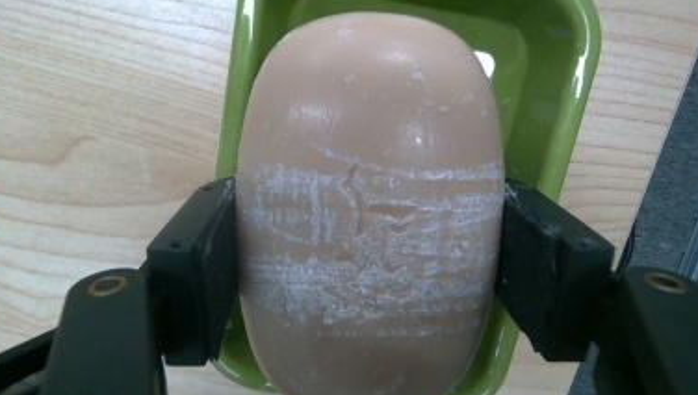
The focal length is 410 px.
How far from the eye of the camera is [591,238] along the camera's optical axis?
0.071 meters

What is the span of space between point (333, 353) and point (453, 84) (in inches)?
2.16

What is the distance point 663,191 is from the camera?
0.867 meters

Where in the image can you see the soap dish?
[567,54]

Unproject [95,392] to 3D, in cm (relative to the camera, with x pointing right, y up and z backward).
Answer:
(-3.0, -2.3, -4.6)

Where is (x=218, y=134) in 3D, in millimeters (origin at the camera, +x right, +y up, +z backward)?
(-46, 22, -141)

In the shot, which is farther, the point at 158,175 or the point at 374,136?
the point at 158,175

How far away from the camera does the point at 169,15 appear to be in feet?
0.439

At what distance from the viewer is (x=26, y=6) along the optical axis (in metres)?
0.134

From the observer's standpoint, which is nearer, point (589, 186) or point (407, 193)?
point (407, 193)

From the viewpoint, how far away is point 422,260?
2.93 inches

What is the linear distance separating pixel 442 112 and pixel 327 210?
0.088 ft

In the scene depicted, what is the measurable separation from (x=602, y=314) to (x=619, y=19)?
0.112 meters

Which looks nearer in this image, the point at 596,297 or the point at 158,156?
the point at 596,297

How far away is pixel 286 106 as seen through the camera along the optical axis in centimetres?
7.2

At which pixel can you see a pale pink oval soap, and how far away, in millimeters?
[368,212], 71 millimeters

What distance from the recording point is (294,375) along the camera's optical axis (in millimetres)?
80

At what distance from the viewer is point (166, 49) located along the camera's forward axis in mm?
136

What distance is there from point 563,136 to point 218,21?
113 millimetres
